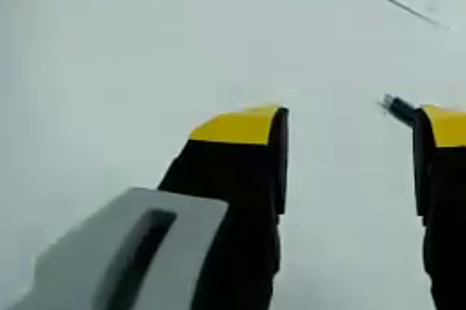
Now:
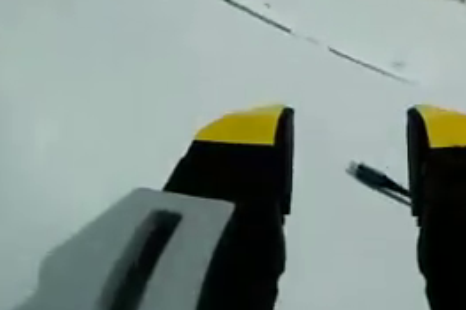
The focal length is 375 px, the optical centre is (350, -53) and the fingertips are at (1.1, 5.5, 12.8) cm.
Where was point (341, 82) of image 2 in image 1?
[372, 20]
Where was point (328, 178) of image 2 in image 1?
[357, 116]
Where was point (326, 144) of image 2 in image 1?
[357, 80]
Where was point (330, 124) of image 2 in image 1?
[360, 61]
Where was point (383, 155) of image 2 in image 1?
[415, 93]
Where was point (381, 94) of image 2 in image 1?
[412, 36]
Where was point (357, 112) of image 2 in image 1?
[386, 51]
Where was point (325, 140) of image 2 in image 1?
[355, 77]
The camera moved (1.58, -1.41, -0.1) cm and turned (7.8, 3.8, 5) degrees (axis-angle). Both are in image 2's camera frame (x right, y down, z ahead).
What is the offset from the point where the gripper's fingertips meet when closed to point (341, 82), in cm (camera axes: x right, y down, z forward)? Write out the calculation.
In image 1: (372, 20)
Lens distortion: too large to triangulate
Depth ≈ 35.9 cm
Right of the camera ≈ -1.0 cm
Down from the camera ≈ 13.5 cm
Offset = (right, down, depth) − fingertips = (-1.0, 13.5, 35.9) − (1.1, 5.5, 12.8) = (-2.1, 8.0, 23.1) cm
Between the fingers? no
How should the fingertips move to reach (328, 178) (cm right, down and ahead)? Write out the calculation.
In image 1: (357, 116)
Lens distortion: too large to triangulate
Depth ≈ 21.0 cm
Right of the camera ≈ -1.4 cm
Down from the camera ≈ 15.0 cm
Offset = (right, down, depth) − fingertips = (-1.4, 15.0, 21.0) − (1.1, 5.5, 12.8) = (-2.5, 9.5, 8.2) cm
Between the fingers? no
